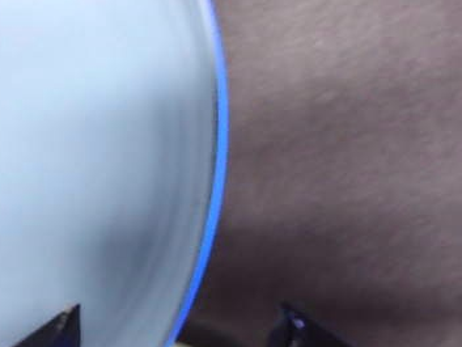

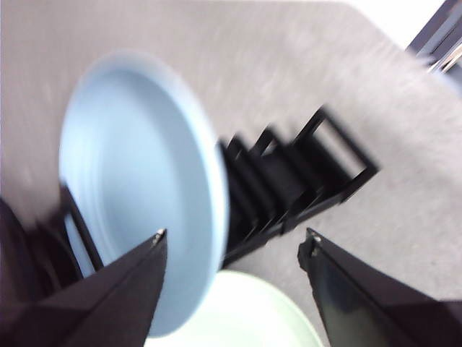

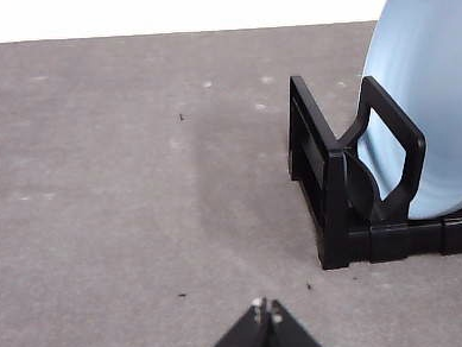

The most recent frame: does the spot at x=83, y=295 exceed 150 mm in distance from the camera yes
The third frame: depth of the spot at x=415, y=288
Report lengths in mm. Its depth is about 296 mm.
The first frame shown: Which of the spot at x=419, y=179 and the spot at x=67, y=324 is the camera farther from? The spot at x=419, y=179.
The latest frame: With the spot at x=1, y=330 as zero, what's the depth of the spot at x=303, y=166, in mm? It's 102 mm deeper.
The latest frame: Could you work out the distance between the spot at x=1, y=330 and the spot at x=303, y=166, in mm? Around 218 mm.
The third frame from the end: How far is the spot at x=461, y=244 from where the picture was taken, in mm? 228 mm or so.
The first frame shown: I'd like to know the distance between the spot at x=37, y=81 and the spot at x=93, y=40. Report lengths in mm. Close to 26 mm.
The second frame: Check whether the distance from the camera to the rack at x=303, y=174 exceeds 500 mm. no
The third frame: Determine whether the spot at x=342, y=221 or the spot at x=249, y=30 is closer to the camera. That's the spot at x=342, y=221.
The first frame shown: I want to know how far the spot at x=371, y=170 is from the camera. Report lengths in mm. 246 mm from the camera.
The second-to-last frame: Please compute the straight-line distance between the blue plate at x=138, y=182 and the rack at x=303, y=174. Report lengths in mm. About 192 mm, straight-line.
